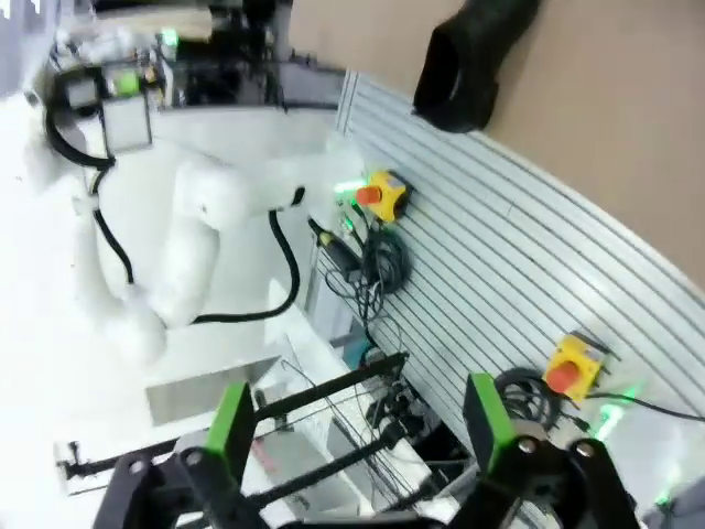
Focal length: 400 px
From this vantage point, how far off is the spot at [622, 184] in cm? A rough figure will do. -> 34 cm
Taking depth into account, what's the distance between the spot at [518, 385] and the spot at [8, 288] in cm? A rough figure will do. -> 152 cm
Is distance camera to the spot at [278, 14] smaller than 370 cm? True or false? -> true
Can you tell how far the spot at [605, 320] is from the camera in cm? A rough figure will do. -> 51 cm
So how far away from us is the spot at [336, 191] in this picture in cm? A rough figure will do. -> 85 cm
Is the spot at [598, 341] located more distant from the camera compared to the spot at [518, 385]? True or false? -> false
